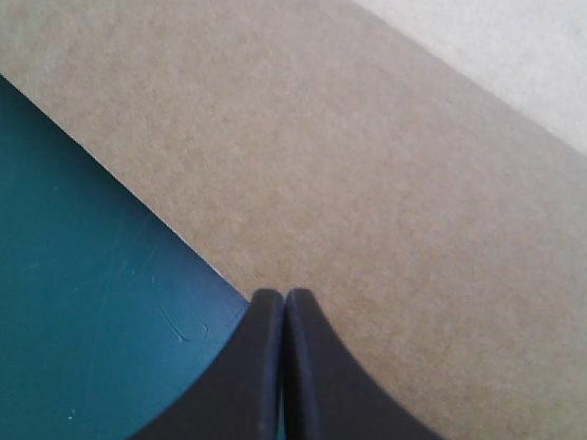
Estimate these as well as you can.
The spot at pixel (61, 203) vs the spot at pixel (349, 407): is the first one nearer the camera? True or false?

false

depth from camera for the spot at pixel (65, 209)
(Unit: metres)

0.223 meters

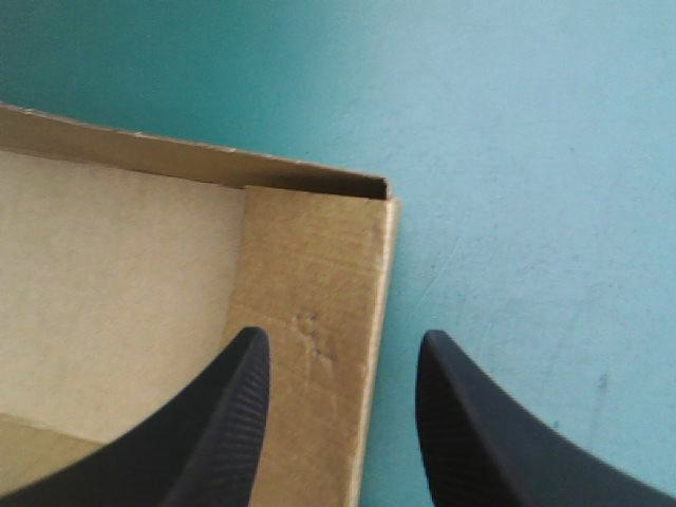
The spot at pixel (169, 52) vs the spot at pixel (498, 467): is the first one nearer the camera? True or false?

false

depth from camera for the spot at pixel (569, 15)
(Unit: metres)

0.345 meters

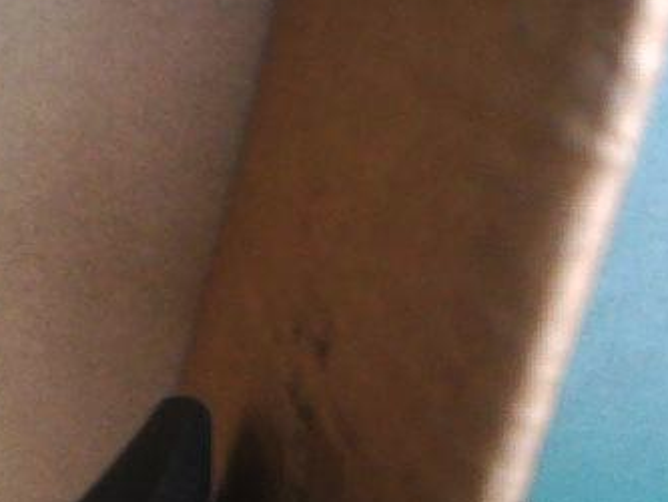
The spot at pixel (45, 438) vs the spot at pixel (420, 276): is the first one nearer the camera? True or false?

false

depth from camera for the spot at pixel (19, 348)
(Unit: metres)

0.158 meters

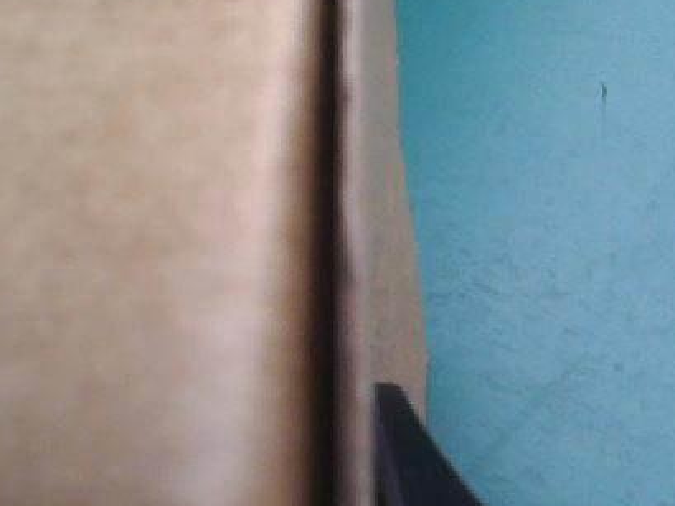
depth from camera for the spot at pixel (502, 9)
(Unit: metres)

0.258 meters

